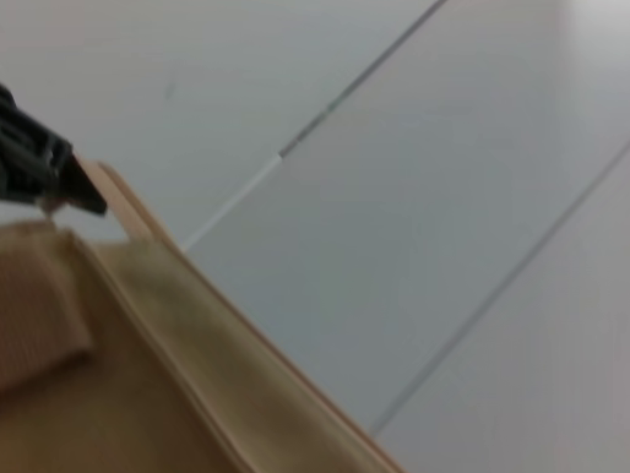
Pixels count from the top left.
Looking at this photo, what's the depth of point <401, 341>? Answer: Roughly 76.8 cm.
Which sits further from the lens, point <439, 433> or point <180, 178>? Answer: Point <180, 178> is farther.
distance from camera to point <438, 402>? Answer: 73.7 cm.
Estimate the distance between the camera and point <313, 200>. Answer: That's 85.7 cm.
Distance from point <425, 384> to point <438, 402>? Answer: I'd say 2.2 cm.
Distance of point <425, 384> from the lens? Answer: Depth: 74.7 cm.
